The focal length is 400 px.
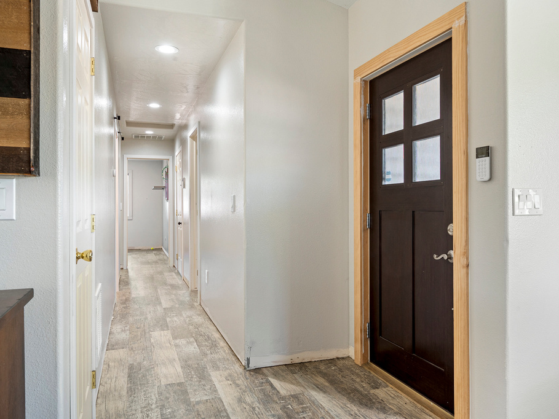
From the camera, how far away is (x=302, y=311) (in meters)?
2.82

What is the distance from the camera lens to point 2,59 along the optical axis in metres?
1.17

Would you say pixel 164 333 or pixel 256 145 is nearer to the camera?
pixel 256 145

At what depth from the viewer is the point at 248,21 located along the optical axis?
8.87 feet

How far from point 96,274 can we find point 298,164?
4.78 feet

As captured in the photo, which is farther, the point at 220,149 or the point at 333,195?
the point at 220,149

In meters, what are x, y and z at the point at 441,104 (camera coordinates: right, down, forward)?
(0.83, -0.54, 2.06)

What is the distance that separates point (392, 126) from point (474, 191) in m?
0.85

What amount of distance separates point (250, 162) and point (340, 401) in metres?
1.55

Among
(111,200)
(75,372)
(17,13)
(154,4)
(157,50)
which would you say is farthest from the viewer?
(111,200)

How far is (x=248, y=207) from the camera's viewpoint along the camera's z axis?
8.86 ft

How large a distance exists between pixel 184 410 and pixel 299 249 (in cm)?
122

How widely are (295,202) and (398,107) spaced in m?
0.91

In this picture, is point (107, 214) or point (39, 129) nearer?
point (39, 129)

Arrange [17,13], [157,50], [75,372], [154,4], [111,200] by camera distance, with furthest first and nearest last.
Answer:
1. [111,200]
2. [157,50]
3. [154,4]
4. [75,372]
5. [17,13]

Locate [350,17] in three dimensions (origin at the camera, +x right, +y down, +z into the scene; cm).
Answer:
(51, -137, 287)

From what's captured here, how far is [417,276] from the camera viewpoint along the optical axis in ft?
7.42

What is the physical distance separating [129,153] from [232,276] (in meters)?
5.14

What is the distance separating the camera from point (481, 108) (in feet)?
5.70

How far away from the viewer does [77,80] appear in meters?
1.63

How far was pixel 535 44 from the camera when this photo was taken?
1678 mm

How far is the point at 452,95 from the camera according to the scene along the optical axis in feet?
6.35

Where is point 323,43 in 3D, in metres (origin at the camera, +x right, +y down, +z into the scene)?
(0.31, -1.17, 2.86)
